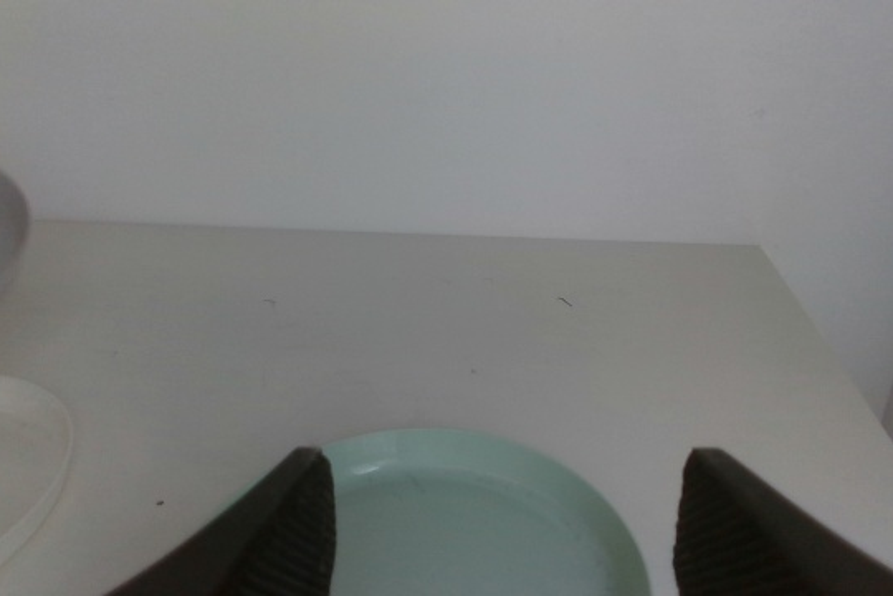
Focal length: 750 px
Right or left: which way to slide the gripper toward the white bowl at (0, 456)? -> Left.
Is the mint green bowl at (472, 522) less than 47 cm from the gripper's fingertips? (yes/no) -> Yes.
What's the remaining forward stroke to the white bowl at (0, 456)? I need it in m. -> About 0.228 m.
